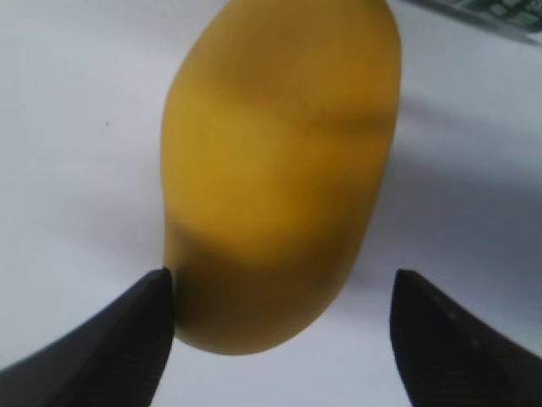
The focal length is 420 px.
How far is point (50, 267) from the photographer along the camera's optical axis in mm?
171

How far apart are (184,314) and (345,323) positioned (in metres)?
0.080

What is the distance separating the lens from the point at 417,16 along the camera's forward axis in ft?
0.457

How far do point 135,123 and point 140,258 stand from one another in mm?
54

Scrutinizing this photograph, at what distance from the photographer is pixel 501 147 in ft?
0.489

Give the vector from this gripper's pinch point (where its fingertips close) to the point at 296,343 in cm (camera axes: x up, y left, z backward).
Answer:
(-3.0, -0.8, -5.5)

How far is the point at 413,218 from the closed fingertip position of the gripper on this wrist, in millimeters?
68

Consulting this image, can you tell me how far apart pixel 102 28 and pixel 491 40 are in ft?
0.433

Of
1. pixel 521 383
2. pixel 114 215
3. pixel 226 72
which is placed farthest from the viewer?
pixel 114 215

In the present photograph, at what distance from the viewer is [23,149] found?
0.158m

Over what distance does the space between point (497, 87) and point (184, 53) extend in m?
0.109

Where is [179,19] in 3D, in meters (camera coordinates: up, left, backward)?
(0.058, 0.031, -0.143)

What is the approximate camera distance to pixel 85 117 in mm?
154

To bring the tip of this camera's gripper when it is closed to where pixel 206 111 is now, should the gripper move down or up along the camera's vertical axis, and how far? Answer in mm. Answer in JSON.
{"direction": "up", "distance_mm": 54}

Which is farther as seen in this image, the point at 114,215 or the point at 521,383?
the point at 114,215

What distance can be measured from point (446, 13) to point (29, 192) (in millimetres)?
164

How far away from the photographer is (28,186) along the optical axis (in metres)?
0.162

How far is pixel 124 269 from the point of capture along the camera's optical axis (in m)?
0.170

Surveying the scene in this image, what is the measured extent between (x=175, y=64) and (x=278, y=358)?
125 mm

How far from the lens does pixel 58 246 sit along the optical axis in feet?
0.552

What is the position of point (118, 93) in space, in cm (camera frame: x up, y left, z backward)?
(3.4, 5.5, -15.1)

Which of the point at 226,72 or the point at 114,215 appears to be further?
the point at 114,215

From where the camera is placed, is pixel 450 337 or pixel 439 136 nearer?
pixel 450 337

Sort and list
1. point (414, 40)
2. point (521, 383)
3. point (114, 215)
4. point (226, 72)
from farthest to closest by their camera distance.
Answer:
point (114, 215)
point (414, 40)
point (226, 72)
point (521, 383)

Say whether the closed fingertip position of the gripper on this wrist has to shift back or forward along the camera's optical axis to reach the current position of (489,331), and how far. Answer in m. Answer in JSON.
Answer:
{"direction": "back", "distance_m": 0.035}

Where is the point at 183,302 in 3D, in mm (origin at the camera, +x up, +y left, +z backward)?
(-32, 24, -116)

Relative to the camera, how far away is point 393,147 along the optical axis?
151mm
